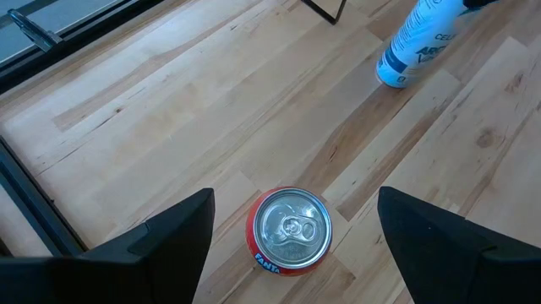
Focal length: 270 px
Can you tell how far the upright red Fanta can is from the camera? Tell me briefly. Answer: That's 18.7 cm.
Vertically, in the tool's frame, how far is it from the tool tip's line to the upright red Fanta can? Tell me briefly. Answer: Go 5.7 cm down.
